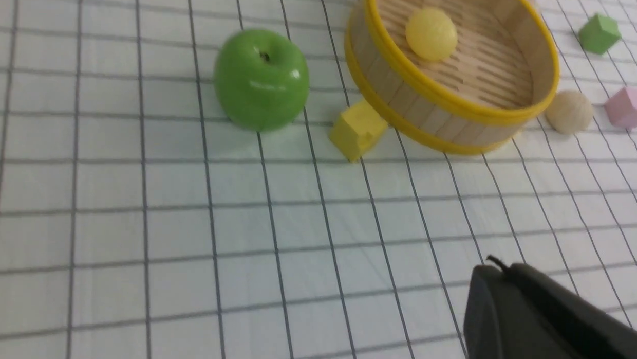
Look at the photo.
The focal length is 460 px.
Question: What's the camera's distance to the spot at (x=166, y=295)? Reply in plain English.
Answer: 32.3 centimeters from the camera.

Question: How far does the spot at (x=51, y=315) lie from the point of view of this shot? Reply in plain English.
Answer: Around 29.7 centimeters.

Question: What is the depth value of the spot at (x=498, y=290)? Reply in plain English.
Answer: Around 10.0 centimeters.

